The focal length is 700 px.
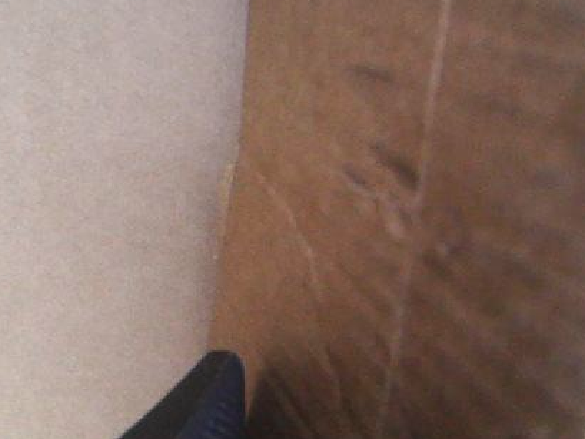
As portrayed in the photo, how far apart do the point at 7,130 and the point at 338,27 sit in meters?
0.101

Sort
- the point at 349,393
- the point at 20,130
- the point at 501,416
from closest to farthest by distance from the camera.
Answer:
the point at 501,416 < the point at 349,393 < the point at 20,130

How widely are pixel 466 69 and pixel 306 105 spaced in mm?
44

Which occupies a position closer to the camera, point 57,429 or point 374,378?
point 374,378

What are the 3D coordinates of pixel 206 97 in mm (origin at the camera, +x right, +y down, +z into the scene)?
(-20, -29, 169)

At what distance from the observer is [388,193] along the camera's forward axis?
9.0cm

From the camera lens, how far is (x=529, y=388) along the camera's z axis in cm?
6.7

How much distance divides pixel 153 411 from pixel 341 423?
0.026m

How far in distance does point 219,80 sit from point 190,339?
0.215 feet

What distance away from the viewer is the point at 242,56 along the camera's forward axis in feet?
0.546

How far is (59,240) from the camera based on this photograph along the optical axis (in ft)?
0.591

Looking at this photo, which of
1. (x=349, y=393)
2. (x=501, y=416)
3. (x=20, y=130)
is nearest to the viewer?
(x=501, y=416)

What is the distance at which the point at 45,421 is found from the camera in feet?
0.629

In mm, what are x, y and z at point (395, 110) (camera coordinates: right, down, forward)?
(13, -14, 89)

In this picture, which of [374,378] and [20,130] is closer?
[374,378]

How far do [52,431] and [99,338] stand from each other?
0.029 meters

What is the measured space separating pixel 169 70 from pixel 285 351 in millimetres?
80

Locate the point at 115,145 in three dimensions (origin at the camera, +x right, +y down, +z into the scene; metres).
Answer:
(-0.042, -0.018, 0.173)

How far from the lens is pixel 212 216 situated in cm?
17.6

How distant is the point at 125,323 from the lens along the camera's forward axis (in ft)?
0.603

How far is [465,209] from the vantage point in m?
0.075

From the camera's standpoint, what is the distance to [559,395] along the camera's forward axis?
0.064m
